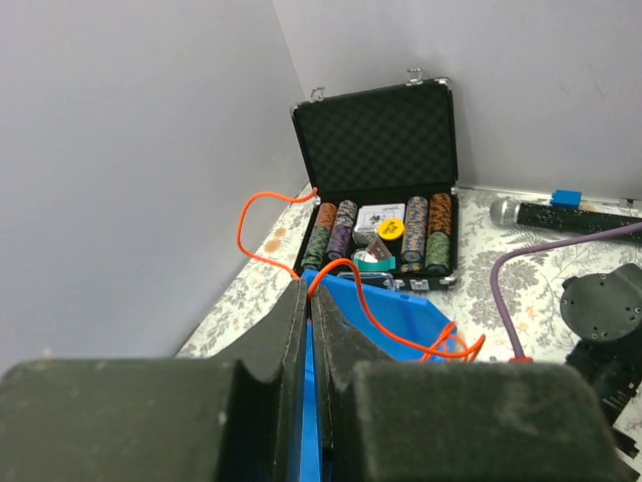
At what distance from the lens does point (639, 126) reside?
60.2 cm

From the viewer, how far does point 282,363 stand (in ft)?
0.242

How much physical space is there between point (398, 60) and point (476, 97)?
0.156 m

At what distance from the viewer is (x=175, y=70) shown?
64.9 cm

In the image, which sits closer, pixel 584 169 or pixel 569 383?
pixel 569 383

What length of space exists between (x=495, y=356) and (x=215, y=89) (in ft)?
2.129

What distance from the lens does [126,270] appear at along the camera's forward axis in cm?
64.4

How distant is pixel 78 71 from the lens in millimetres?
535

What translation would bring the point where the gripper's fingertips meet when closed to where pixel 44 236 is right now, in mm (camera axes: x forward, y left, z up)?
(385, 367, 29)

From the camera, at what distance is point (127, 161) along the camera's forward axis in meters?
0.613

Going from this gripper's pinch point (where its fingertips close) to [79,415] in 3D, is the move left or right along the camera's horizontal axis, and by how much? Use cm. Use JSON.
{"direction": "left", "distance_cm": 1.7}

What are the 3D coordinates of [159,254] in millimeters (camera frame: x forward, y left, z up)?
(690, 269, -17)

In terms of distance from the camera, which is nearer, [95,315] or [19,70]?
[19,70]

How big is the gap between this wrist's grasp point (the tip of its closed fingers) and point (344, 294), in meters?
0.466

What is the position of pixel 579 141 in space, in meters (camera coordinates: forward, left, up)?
(0.660, -0.452, 0.176)

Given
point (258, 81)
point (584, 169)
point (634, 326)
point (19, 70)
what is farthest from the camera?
point (258, 81)

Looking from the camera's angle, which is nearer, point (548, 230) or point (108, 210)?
point (108, 210)

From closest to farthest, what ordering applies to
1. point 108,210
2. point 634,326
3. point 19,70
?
point 634,326 → point 19,70 → point 108,210

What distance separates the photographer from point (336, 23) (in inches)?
29.21

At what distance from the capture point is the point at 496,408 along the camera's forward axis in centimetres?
3.1

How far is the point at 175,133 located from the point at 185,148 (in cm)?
3.1

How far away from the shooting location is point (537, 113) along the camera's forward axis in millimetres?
660

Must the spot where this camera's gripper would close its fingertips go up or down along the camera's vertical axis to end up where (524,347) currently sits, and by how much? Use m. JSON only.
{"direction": "down", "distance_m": 0.129}

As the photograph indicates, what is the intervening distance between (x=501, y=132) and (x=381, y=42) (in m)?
0.273

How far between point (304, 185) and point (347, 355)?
937 mm

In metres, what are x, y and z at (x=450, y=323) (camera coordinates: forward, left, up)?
(0.543, -0.191, -0.109)

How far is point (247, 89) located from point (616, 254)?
27.91 inches
